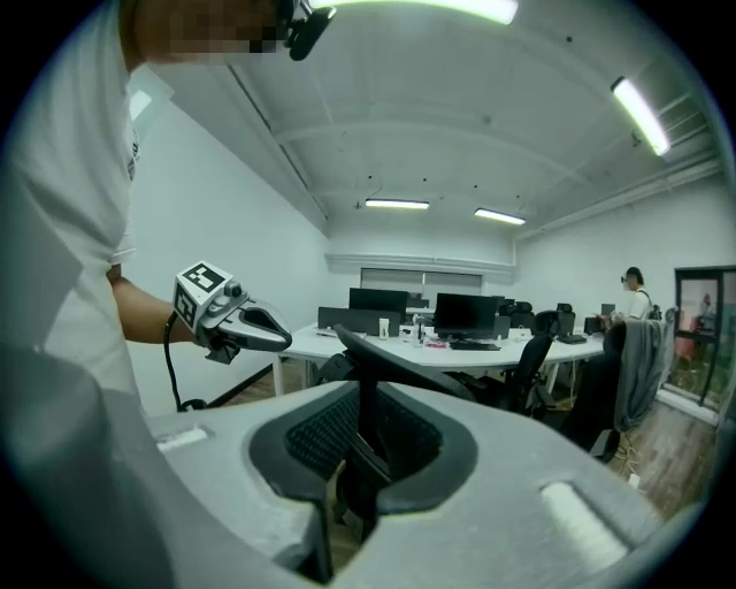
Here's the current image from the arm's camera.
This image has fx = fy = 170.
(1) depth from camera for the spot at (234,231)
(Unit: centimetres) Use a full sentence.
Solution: The distance from the camera to the spot at (234,231) is 155.9 centimetres.
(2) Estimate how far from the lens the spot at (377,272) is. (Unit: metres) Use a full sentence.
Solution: The range from the camera to the spot at (377,272) is 5.145 metres.
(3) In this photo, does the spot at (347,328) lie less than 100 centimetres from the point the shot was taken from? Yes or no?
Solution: No.
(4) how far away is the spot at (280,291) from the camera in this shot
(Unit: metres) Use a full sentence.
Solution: From where the picture was taken, the spot at (280,291) is about 2.528 metres away.
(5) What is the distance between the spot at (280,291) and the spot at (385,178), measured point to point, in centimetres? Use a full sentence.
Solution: The straight-line distance between the spot at (280,291) and the spot at (385,178) is 307.4 centimetres.
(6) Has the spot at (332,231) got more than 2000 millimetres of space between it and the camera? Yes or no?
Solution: Yes.
